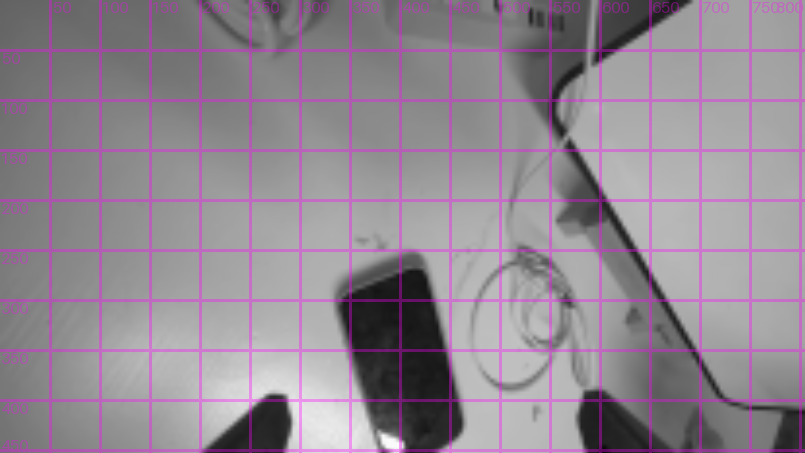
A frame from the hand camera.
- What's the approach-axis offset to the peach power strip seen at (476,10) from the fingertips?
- 20.8 cm.
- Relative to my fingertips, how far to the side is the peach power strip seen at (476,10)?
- 2.9 cm right.
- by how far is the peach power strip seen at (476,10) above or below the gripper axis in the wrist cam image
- 12.1 cm up.
